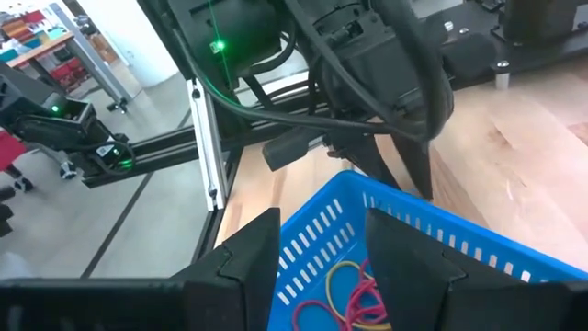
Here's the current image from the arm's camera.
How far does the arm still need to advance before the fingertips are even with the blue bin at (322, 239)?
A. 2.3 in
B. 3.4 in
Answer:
B. 3.4 in
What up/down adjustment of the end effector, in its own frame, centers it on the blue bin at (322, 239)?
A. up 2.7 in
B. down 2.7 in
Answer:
B. down 2.7 in
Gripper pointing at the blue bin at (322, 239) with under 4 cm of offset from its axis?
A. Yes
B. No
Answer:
B. No
